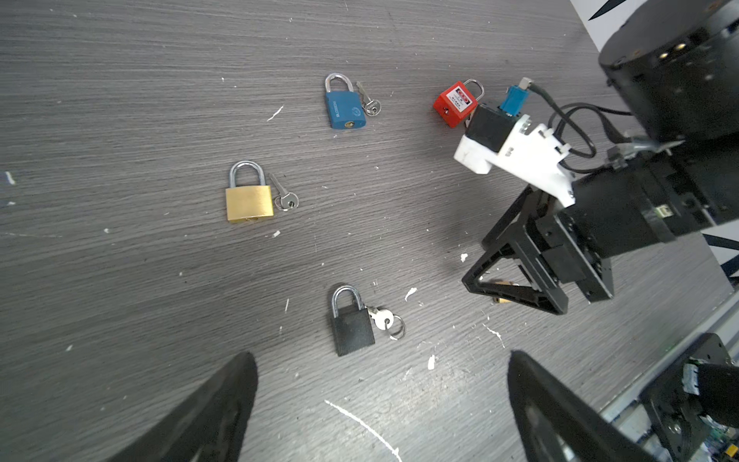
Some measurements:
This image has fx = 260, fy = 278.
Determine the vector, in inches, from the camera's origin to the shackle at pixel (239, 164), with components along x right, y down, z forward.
-4.9, -1.8, 9.0
